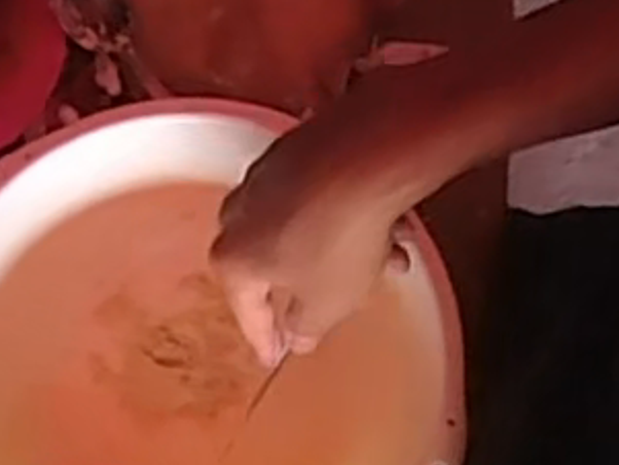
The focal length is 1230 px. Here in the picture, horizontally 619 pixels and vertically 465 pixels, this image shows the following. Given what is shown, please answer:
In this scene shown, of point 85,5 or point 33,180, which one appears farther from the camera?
point 85,5

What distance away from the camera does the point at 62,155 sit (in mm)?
586

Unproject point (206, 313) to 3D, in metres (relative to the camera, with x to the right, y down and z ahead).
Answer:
(-0.056, 0.044, 0.664)

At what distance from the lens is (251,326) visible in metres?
0.54

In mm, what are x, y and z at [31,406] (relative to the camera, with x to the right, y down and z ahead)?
(-146, 92, 642)

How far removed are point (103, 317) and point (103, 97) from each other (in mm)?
125

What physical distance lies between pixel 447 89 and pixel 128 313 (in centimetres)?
27.8

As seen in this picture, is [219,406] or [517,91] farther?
[219,406]

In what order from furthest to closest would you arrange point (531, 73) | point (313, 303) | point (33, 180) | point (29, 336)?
point (29, 336) → point (33, 180) → point (313, 303) → point (531, 73)

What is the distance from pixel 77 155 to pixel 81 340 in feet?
0.38

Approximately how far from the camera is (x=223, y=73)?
0.69 metres

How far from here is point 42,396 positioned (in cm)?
64.6

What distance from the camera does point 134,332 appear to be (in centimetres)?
65.5

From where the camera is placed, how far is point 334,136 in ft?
1.52

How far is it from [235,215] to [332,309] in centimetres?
5.7

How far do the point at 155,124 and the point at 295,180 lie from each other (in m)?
0.14

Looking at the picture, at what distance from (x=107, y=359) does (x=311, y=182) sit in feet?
0.76

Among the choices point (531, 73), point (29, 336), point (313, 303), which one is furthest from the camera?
point (29, 336)

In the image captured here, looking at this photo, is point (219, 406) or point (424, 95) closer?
point (424, 95)

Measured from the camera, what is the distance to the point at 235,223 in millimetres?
505

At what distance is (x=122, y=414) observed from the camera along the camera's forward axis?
642mm

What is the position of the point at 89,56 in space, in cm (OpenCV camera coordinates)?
(-12.4, -9.9, 69.4)

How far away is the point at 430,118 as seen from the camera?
44.4 cm
